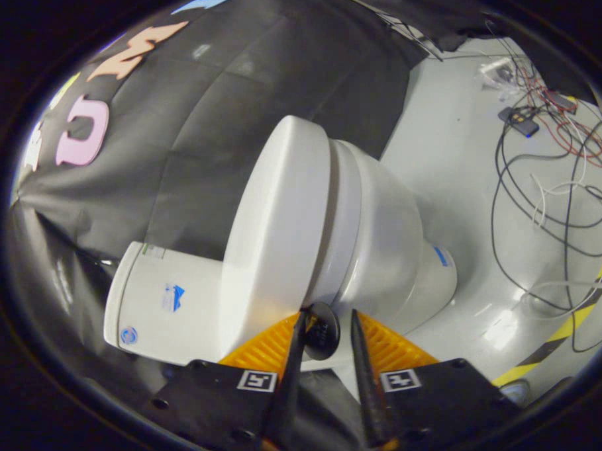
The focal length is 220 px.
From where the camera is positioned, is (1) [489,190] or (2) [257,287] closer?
(2) [257,287]

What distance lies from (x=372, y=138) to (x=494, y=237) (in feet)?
1.781

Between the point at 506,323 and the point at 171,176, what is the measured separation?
0.921 metres

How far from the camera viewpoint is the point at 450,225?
403mm

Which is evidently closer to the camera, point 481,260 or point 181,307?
point 481,260

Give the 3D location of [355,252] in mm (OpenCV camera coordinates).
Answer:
(37, 21, 141)

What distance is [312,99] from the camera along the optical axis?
55.0cm

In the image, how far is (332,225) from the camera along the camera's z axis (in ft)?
0.460

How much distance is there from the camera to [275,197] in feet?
0.424

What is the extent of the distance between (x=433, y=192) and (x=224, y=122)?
610 mm

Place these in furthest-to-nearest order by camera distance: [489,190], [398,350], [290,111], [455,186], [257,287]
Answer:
[290,111] → [455,186] → [489,190] → [257,287] → [398,350]

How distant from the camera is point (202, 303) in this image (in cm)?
39.9

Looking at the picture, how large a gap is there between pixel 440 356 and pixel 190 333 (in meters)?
0.517

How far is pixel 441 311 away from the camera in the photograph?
35.7 centimetres

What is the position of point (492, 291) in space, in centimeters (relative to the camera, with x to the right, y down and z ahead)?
(34.8, 14.1, 26.6)

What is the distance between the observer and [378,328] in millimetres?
107

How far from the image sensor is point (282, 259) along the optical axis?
129mm

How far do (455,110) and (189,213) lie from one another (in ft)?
2.954

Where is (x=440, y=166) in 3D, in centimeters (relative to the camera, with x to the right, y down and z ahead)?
(35.3, -18.4, 46.1)

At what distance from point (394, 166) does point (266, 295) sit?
651 millimetres

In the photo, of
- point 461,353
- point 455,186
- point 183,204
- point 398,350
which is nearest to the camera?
point 398,350

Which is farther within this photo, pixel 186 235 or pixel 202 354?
pixel 186 235

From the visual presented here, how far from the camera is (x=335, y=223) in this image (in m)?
0.140
